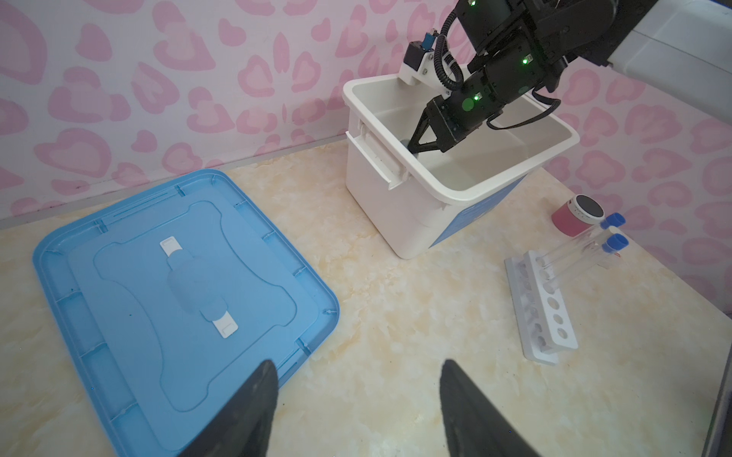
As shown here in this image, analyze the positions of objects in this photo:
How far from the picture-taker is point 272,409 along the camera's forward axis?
90 millimetres

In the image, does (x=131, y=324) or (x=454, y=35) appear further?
(x=454, y=35)

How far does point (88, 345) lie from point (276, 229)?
0.773ft

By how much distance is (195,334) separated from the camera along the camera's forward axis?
302mm

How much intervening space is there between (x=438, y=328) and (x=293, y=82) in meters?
0.46

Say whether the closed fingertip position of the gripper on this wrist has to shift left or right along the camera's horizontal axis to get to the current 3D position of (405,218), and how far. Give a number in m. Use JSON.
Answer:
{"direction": "right", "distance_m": 0.069}

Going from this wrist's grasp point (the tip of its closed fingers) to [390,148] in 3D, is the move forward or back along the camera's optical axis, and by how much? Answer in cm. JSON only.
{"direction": "forward", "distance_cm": 20.7}

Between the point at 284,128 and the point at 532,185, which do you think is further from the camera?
the point at 532,185

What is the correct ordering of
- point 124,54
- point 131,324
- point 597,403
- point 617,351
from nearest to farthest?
point 131,324 → point 124,54 → point 597,403 → point 617,351

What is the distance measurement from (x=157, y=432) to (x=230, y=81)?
1.417 feet

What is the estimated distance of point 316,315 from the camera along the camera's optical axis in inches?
13.40

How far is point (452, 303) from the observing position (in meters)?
0.39

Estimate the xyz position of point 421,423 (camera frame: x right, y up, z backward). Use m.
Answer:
(0.076, -0.214, -0.298)

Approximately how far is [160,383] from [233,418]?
289mm

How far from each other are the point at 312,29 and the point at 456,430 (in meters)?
0.51

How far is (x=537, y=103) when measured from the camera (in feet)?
1.46

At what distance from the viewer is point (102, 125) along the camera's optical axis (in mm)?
351

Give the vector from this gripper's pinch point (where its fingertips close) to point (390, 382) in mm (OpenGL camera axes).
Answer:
(43, -128, -223)

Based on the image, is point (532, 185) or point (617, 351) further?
point (532, 185)

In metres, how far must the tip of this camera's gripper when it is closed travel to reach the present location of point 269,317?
0.27

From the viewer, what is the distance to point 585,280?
47.1cm

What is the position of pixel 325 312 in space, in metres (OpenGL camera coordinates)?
(-0.041, -0.106, -0.345)

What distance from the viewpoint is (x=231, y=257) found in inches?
14.32

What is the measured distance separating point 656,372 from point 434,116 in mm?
498

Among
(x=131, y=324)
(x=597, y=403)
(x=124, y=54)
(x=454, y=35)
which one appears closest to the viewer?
(x=131, y=324)

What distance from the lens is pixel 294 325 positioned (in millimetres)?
327

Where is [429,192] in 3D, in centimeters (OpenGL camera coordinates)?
(8.2, 3.8, -29.0)
